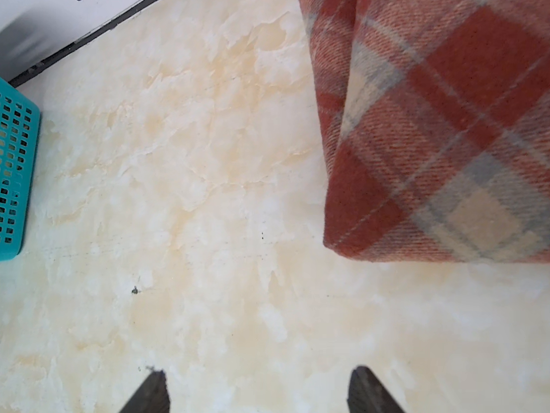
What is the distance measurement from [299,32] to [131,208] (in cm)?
21.2

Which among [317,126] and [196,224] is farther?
[196,224]

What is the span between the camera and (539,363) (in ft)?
0.530

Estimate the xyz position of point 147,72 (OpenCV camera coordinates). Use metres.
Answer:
(-0.136, -0.132, 0.343)

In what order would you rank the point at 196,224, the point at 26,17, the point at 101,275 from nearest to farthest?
the point at 196,224, the point at 101,275, the point at 26,17

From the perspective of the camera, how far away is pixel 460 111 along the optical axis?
15.9 centimetres

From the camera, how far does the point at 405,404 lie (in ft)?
0.601

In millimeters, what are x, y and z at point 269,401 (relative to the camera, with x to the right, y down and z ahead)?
(-4, 117, 218)

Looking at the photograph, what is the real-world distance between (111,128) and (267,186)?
0.214 metres

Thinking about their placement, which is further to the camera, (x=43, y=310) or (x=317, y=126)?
(x=43, y=310)

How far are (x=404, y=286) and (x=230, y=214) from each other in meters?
0.132

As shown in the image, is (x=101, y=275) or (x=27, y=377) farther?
(x=27, y=377)

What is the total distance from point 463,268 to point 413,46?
0.110 meters

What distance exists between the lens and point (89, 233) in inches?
13.42

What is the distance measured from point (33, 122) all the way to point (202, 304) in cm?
35.7

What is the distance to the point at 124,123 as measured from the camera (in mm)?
347

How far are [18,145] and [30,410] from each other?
28.5 cm

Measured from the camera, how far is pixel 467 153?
15.4 centimetres

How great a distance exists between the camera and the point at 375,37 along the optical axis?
0.176 metres

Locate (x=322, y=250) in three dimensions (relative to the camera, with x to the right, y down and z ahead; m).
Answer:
(0.030, 0.026, 0.220)

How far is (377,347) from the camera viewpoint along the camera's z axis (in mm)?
194

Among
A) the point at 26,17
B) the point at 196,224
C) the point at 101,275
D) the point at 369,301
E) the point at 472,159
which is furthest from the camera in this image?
the point at 26,17

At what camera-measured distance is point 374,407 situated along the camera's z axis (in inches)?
3.09
